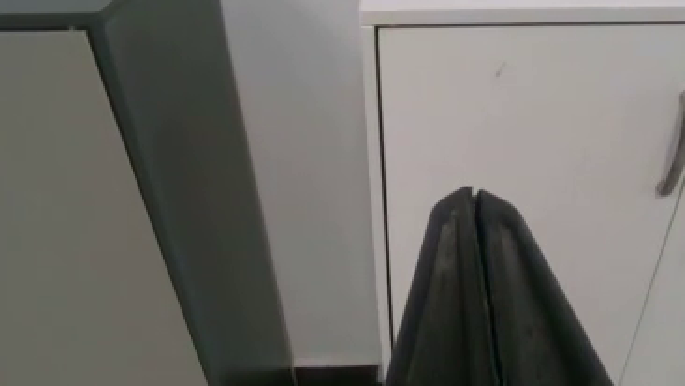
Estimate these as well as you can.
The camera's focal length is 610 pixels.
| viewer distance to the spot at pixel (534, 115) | 0.441 m |
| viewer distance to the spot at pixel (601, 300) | 0.545 m |
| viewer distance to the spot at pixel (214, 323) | 0.636 m |
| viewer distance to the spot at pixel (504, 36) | 0.408 m |
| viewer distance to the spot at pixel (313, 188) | 0.822 m |
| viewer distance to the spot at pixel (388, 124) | 0.451 m |
